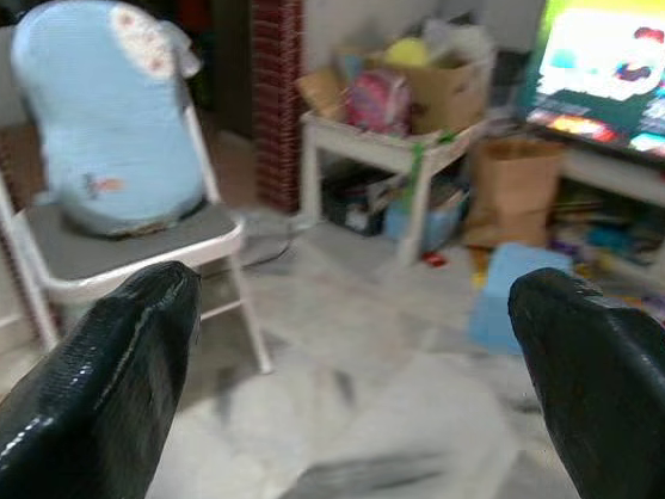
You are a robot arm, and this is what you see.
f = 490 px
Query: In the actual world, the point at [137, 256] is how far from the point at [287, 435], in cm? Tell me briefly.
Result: Roughly 50.1 centimetres.
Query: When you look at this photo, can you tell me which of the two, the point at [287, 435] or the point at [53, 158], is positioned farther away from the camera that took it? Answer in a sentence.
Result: That would be the point at [287, 435].
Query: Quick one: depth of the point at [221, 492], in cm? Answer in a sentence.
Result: The depth is 93.2 centimetres.
